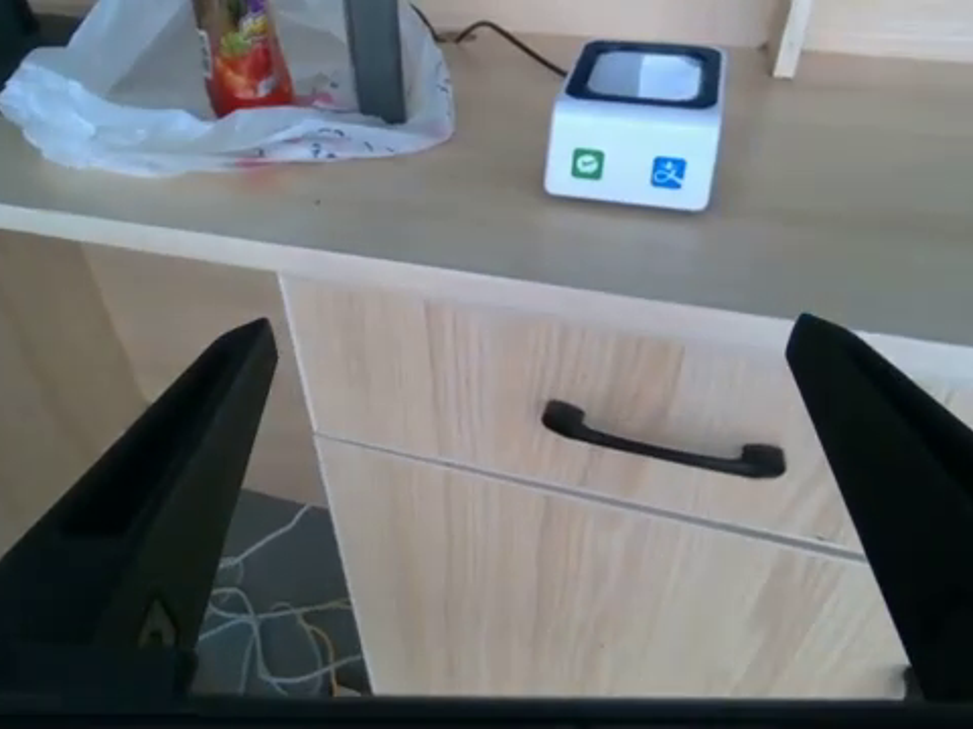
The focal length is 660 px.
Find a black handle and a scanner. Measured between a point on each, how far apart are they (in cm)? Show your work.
Black handle: at (663, 452), depth ≈ 35.6 cm
Scanner: at (639, 124), depth ≈ 35.5 cm
Offset across the image ≈ 17.8 cm
Depth offset = 35.6 - 35.5 = 0.1 cm
Straight-line distance = sqrt(offset across the image^2 + depth offset^2) = sqrt(17.8^2 + 0.1^2) = 17.8 cm
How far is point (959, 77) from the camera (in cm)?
56.3
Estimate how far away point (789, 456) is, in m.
0.355
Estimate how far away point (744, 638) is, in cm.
47.6
